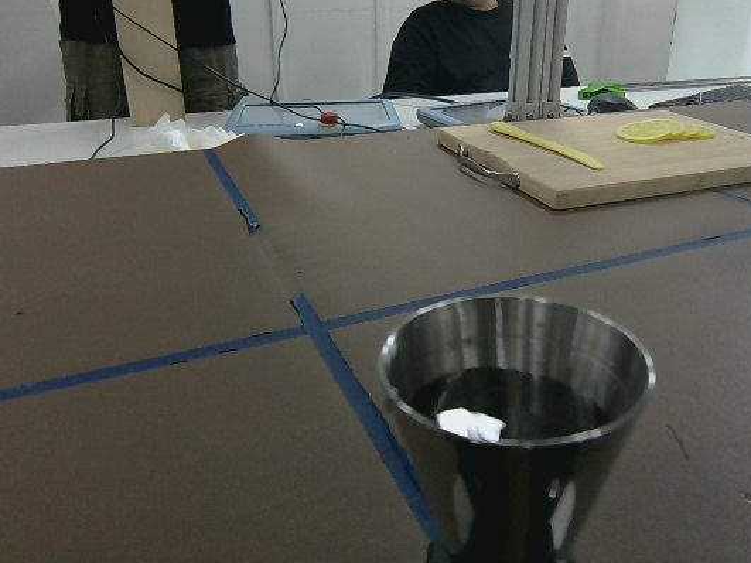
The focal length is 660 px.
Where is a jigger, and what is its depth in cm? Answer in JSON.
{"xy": [545, 365], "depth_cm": 20.3}
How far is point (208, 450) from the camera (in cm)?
26.8
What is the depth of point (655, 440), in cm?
28.1
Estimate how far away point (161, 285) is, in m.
0.403
